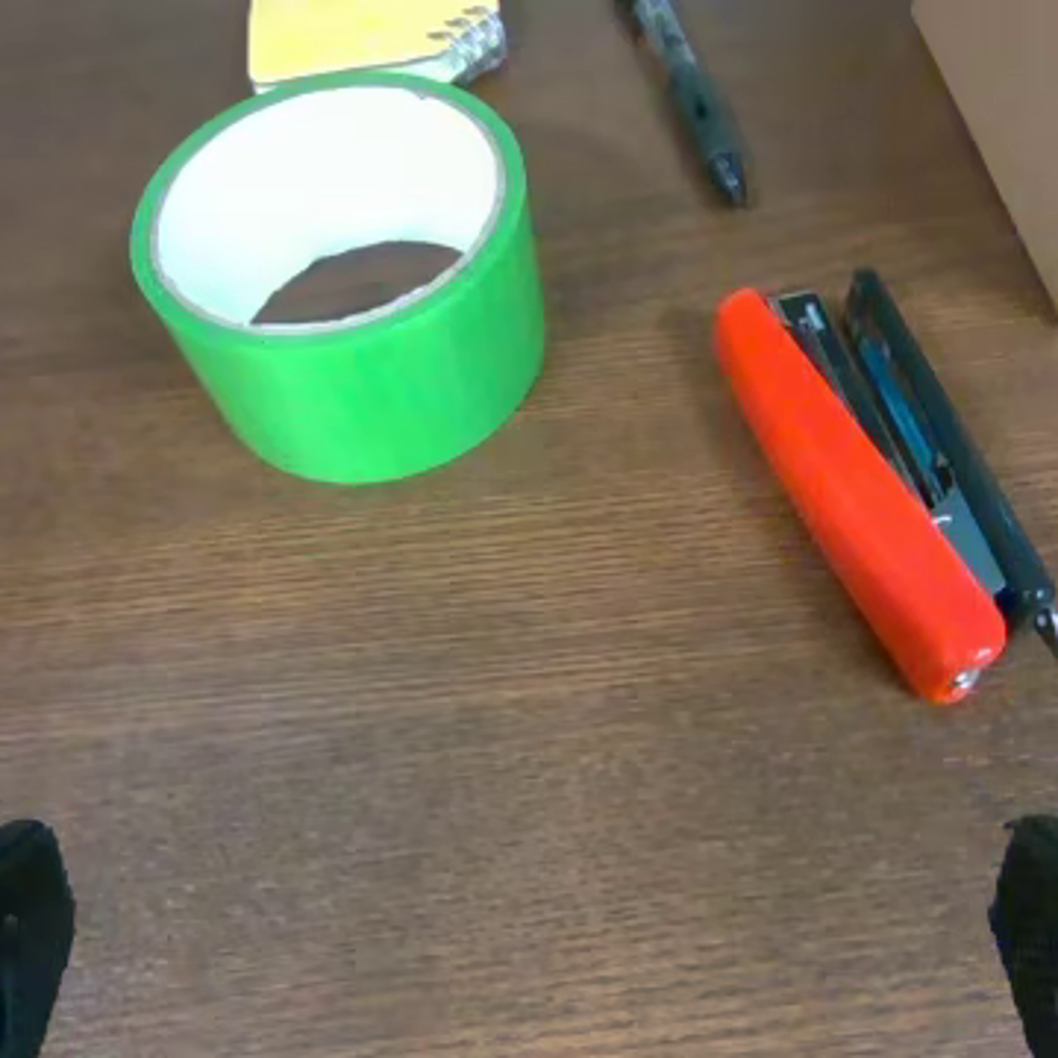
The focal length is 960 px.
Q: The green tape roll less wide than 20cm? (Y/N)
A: Y
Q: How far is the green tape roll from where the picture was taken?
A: From the lens, the green tape roll is about 24.6cm away.
